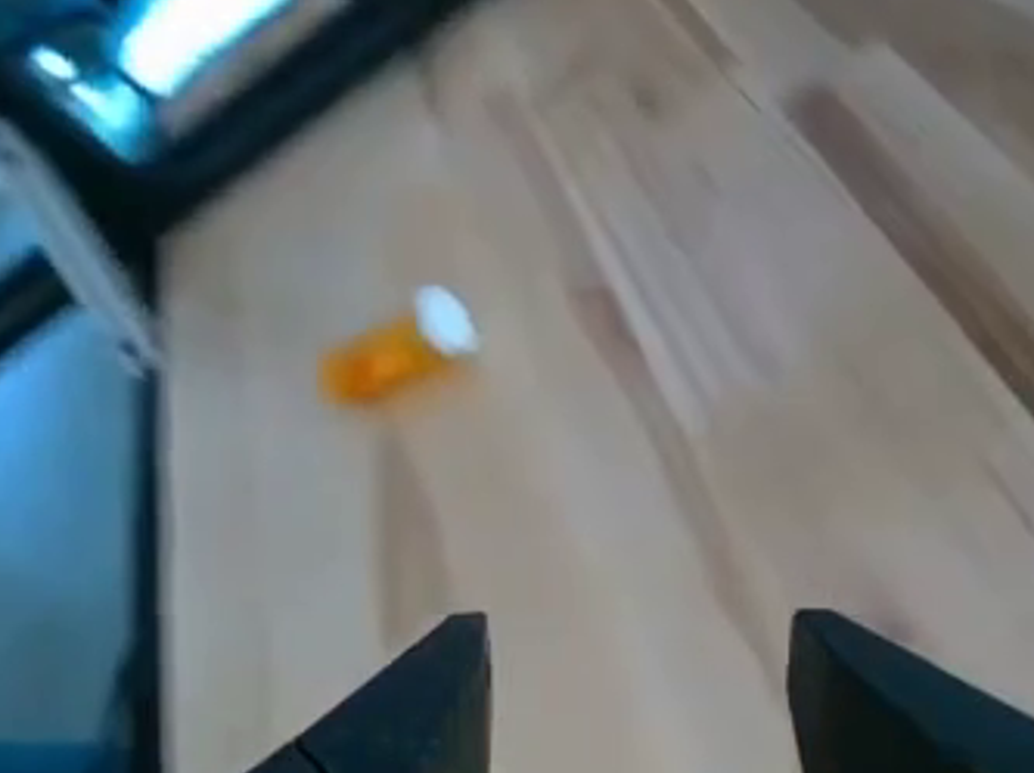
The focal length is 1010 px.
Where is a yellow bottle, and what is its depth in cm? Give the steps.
Pixel: (420, 343)
Edges: (327, 393), (465, 310)
Apparent span = √((465 - 327)² + (393 - 310)²) = 161 px
Actual span ≈ 6.8 cm
Depth = focal length × actual span / apparent span = 1010 × 6.8 / 161 = 42.7 cm
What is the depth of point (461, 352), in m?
0.399
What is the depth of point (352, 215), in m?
0.500
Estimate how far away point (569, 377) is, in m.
0.367
